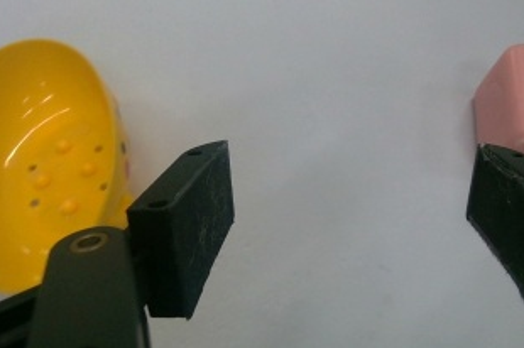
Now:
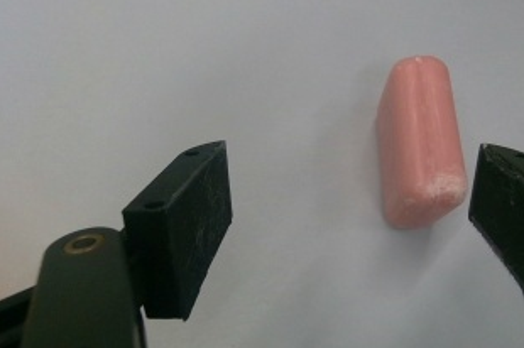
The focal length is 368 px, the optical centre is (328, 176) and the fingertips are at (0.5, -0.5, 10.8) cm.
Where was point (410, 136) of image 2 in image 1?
[522, 96]
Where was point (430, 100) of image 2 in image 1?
out of view
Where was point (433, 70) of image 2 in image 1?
out of view
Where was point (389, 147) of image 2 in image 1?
[495, 111]
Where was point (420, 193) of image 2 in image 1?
out of view
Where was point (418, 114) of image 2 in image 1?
out of view
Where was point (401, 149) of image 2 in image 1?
[512, 106]
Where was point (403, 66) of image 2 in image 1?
[514, 50]
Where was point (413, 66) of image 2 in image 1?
out of view
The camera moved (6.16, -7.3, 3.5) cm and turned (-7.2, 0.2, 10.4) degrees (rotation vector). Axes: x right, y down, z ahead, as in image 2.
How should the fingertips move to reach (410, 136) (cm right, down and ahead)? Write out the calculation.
In image 1: (522, 96)
Lens distortion: small
Without the rotation = (522, 96) rotated by (7.2, -0.2, -10.4) degrees = (506, 11)
Parallax in y = 11 - 136 = -125 px
Pixels from centre = 11 - 176 = -165 px
Depth = (focal length * move down - pixels from centre * move ahead) / parallax = (368 * (-7.3) - (-165) * 3.5) / (-125) = (-2686.4 - (-577.5)) / (-125) = -2108.9 / (-125) = 16.9 cm
Right of the camera = (x - centre x) * depth / focal length = (410 - 328) * 16.9 / 368 = 3.8 cm
Down from the camera = (y - centre y) * depth / focal length = (136 - 176) * 16.9 / 368 = -1.8 cm
Offset = (right, down, depth) - fingertips = (3.8, -1.8, 16.9) - (0.5, -0.5, 10.8) = (3.3, -1.3, 6.1) cm
Would closing now pinch that exact spot? no
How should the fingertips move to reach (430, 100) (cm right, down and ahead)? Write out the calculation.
In image 1: out of view, so can't triangulate
Depth by eye: about 17.1 cm
Right of the camera = (x - centre x) * depth / focal length = (430 - 328) * 17.1 / 368 = 4.7 cm
Down from the camera = (y - centre y) * depth / focal length = (100 - 176) * 17.1 / 368 = -3.5 cm
Offset = (right, down, depth) - fingertips = (4.7, -3.5, 17.1) - (0.5, -0.5, 10.8) = (4.2, -3.0, 6.3) cm
Would closing now pinch that exact spot? no
